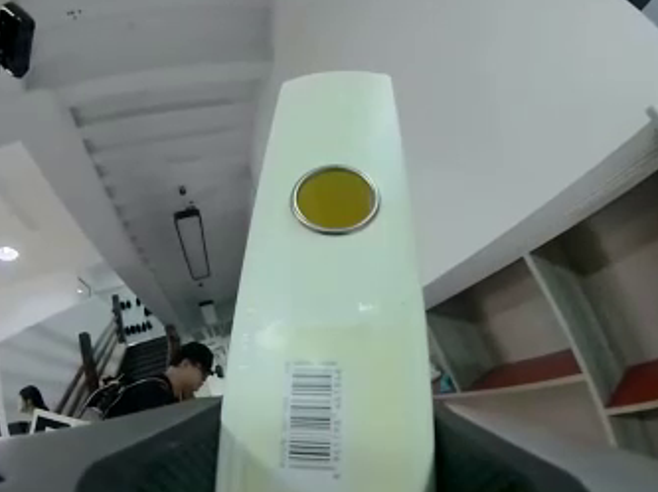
Question: Quick check: width of the round yellow sticker?
(a) 0.031 metres
(b) 0.057 metres
(c) 0.196 metres
(d) 0.106 metres
Answer: (a)

Question: Please report the distance between the lens and the round yellow sticker.
(a) 0.057 metres
(b) 0.103 metres
Answer: (b)

